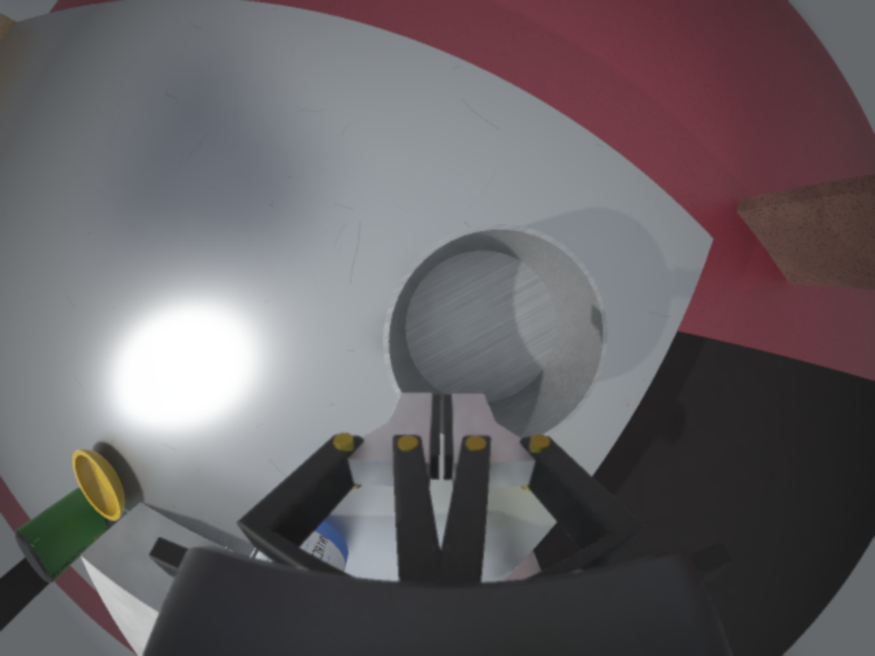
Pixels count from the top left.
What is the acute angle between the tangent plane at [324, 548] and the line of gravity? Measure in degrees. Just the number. 0
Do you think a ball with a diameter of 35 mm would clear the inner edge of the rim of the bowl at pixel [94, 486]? yes
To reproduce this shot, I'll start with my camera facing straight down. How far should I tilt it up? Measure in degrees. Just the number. 8
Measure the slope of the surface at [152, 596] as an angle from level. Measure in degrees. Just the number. 90
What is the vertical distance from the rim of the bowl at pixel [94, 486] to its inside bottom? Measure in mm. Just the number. 21
